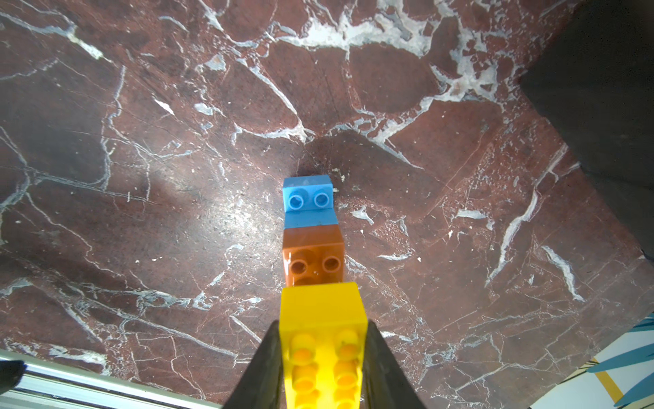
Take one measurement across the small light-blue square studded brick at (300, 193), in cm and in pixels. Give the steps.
Physical size ≈ 3.1 cm
Opposite edges: (283, 195), (332, 191)
Apparent size = √((332 − 283)² + (195 − 191)²) = 49 px
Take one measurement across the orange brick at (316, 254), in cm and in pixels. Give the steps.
Physical size ≈ 3.0 cm
Opposite edges: (283, 257), (344, 252)
Apparent size = √((344 − 283)² + (257 − 252)²) = 61 px
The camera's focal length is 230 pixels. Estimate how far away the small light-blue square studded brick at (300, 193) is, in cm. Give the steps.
Distance = focal length × physical size / apparent size = 230 × 3.1 / 49 = 14.6 cm
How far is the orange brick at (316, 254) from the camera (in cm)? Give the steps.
Distance = focal length × physical size / apparent size = 230 × 3.0 / 61 = 11.3 cm
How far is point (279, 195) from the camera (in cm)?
20.4
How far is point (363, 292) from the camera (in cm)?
25.6
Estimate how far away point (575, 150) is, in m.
0.206
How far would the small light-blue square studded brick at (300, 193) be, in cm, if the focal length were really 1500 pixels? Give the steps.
Distance = focal length × physical size / apparent size = 1500 × 3.1 / 49 = 94.9 cm
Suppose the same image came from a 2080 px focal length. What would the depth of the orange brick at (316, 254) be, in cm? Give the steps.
Distance = focal length × physical size / apparent size = 2080 × 3.0 / 61 = 102.3 cm
